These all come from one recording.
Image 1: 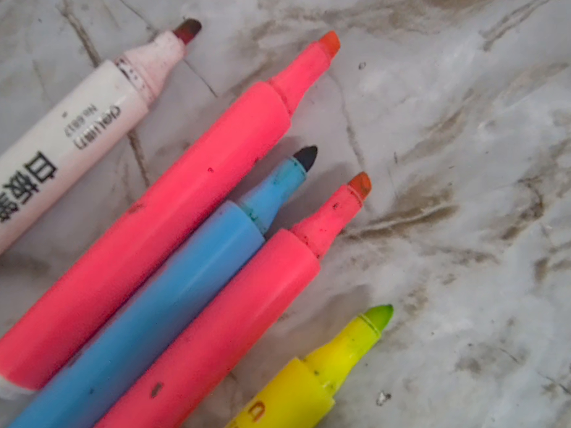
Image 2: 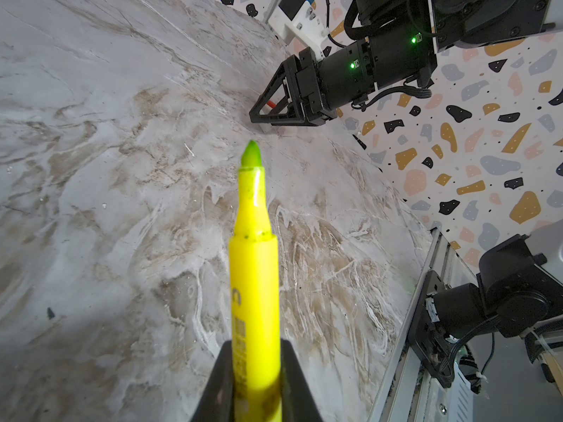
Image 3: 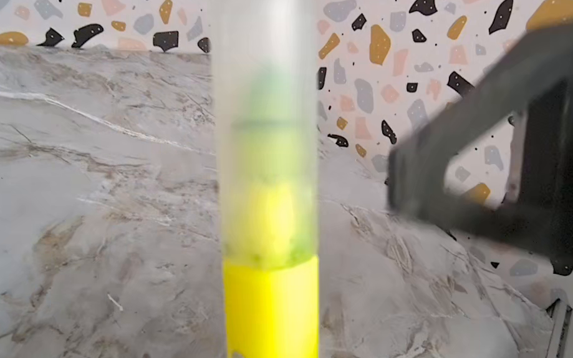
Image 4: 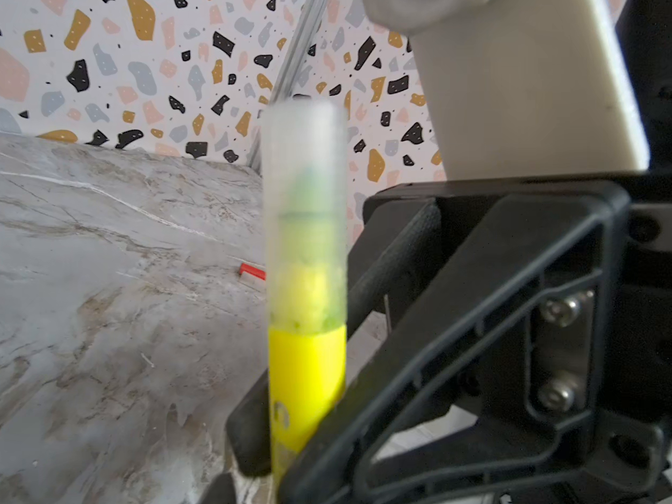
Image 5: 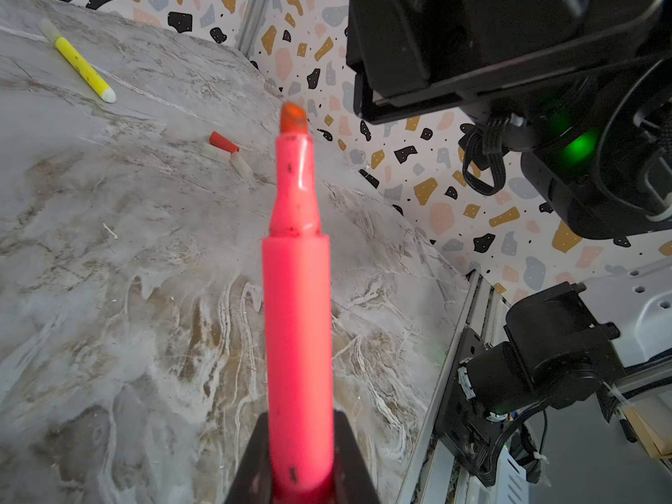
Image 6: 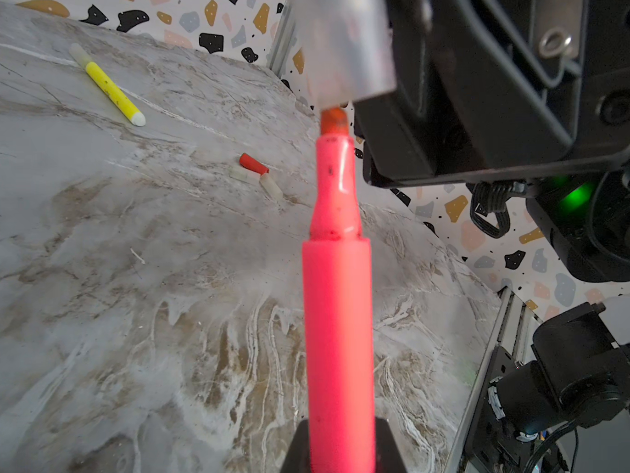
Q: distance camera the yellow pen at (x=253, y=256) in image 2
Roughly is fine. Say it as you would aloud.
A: Six centimetres.
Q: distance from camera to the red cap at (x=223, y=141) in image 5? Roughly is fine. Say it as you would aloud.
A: Forty centimetres.
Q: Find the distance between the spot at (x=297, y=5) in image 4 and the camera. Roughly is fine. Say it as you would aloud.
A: Seventy-nine centimetres.
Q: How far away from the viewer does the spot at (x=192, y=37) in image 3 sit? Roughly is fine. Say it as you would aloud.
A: Eighty-three centimetres.
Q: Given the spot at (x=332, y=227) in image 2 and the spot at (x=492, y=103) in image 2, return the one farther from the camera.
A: The spot at (x=492, y=103) in image 2.
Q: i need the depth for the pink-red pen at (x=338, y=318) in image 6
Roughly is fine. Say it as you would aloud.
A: Six centimetres.
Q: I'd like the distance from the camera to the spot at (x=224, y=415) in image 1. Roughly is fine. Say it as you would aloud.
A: Eleven centimetres.
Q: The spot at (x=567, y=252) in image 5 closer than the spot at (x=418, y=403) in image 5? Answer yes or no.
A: No.
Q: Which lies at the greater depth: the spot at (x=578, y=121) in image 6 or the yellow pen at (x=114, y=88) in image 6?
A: The yellow pen at (x=114, y=88) in image 6.
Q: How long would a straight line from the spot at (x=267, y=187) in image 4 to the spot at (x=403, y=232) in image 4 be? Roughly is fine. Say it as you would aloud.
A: Five centimetres.
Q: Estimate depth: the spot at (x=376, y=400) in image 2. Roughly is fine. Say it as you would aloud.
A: Twenty-four centimetres.
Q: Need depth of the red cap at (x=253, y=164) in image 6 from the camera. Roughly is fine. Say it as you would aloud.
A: Forty-four centimetres.
